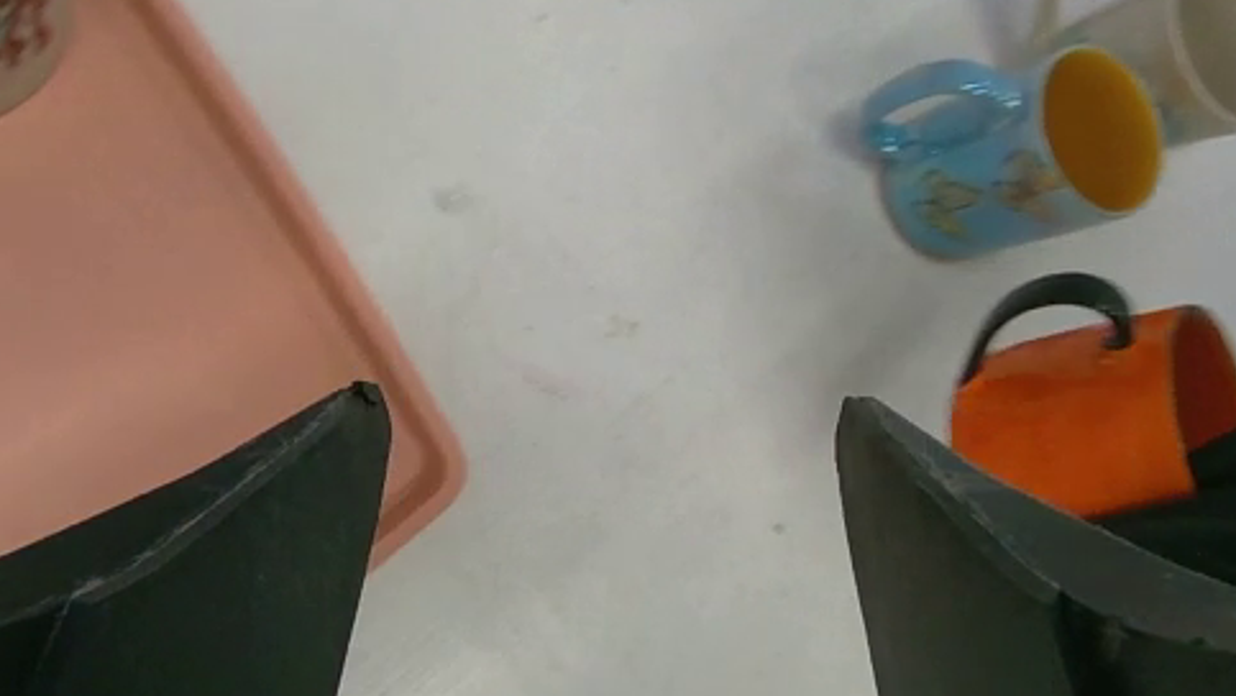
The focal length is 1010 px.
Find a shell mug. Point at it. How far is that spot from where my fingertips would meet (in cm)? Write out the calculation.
Where the fingertips would meet: at (605, 417), depth ≈ 14.9 cm
Shell mug: at (1012, 159), depth ≈ 46.9 cm
Ahead = object depth − fingertip depth = 46.9 − 14.9 = 32.0 cm
Right of the fingertips ≈ 17.9 cm
Down from the fingertips ≈ -8.3 cm
Straight-line distance = √(ahead² + right² + down²) = √(32.0² + 17.9² + (-8.3)²) = 37.6 cm
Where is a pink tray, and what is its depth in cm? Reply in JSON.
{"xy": [90, 287], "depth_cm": 36.8}
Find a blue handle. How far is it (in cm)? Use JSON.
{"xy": [994, 95], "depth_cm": 46.3}
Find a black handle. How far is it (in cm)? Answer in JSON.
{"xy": [1063, 287], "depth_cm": 32.9}
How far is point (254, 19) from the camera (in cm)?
42.1
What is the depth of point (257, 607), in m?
0.103
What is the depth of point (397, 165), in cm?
43.8
